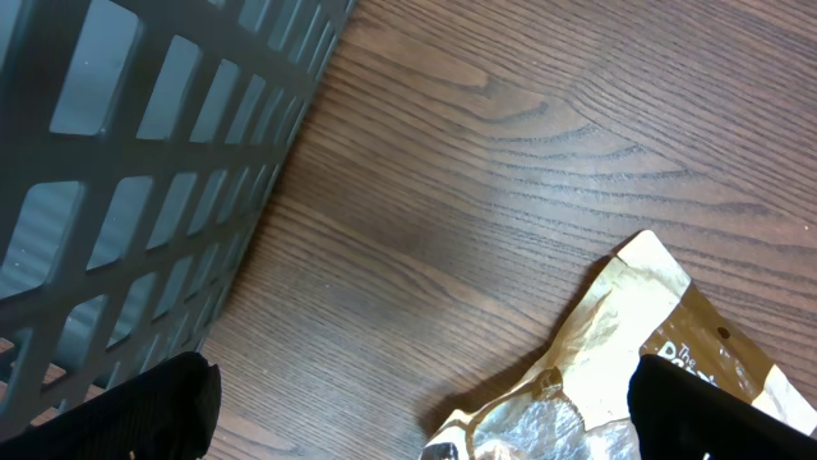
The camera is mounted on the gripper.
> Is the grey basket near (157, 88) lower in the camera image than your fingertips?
No.
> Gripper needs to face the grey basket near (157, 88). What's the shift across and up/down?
Adjust 5.7 centimeters left and 6.0 centimeters up.
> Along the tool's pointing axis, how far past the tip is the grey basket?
About 2.9 centimeters.
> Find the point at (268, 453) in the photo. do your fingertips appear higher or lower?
In the photo, the fingertips appear higher than the point at (268, 453).
